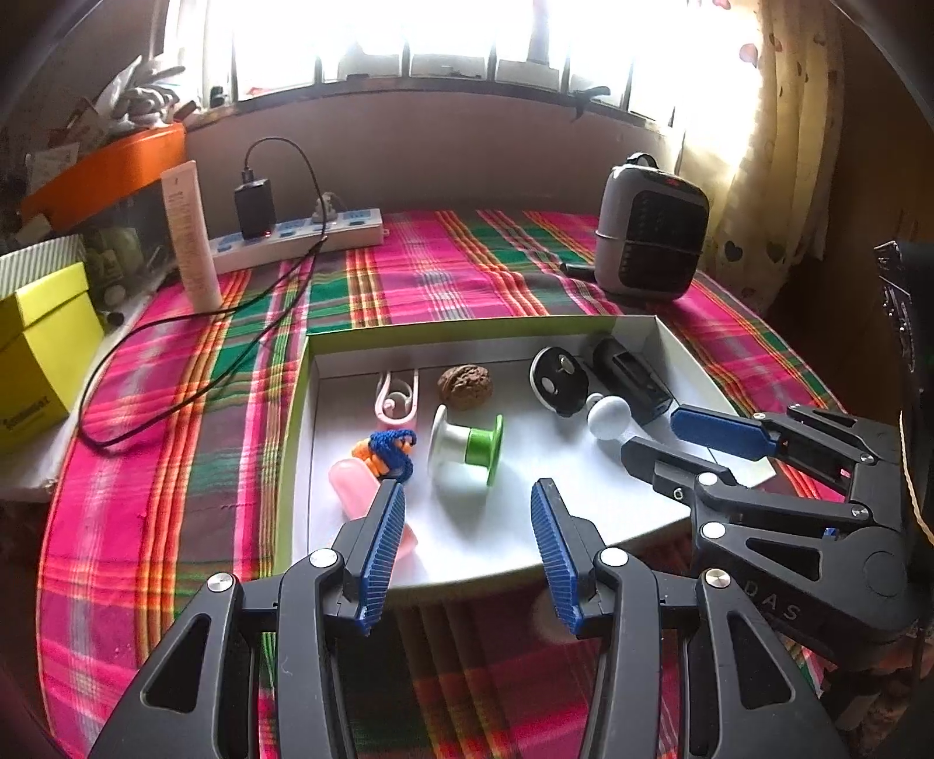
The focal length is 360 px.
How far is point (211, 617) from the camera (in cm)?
5.1
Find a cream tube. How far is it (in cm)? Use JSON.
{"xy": [186, 233], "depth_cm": 21.4}
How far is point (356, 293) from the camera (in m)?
0.290
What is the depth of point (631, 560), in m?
0.073
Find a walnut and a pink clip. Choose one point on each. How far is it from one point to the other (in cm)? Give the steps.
Walnut: pixel (465, 388), depth ~ 18.8 cm
Pink clip: pixel (397, 399), depth ~ 19.0 cm
Gap across the image ~ 3.7 cm
Depth gap = 19.0 - 18.8 = 0.2 cm
Total distance = sqrt(gap across the image**2 + depth gap**2) = sqrt(3.7**2 + 0.2**2) = 3.7 cm
